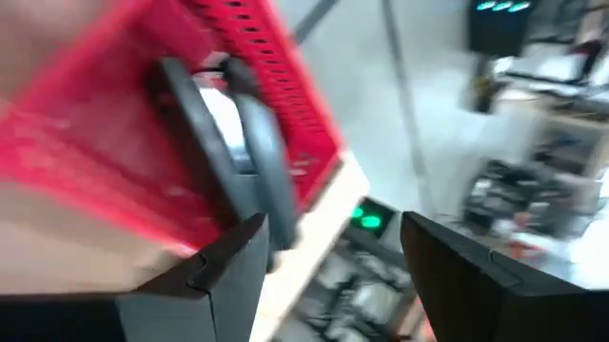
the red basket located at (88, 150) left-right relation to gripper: left
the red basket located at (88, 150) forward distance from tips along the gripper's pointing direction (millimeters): 49
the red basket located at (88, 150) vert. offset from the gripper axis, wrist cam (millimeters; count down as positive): -13
